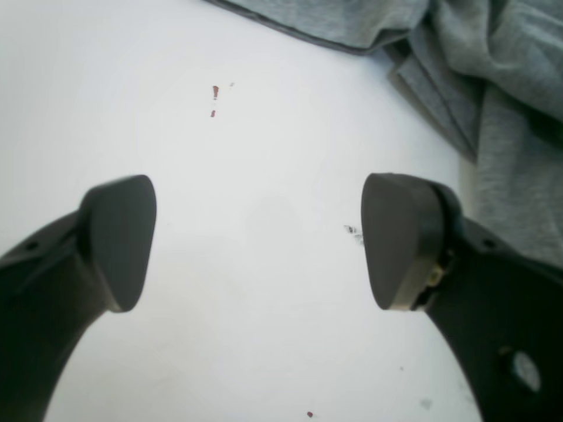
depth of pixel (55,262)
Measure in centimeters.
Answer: 6.4
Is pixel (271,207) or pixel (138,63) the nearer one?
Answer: pixel (271,207)
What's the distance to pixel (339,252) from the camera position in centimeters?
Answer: 17.3
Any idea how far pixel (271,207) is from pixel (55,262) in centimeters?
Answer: 12.6
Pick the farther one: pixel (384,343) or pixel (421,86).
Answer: pixel (421,86)
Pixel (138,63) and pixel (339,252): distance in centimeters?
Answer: 18.7
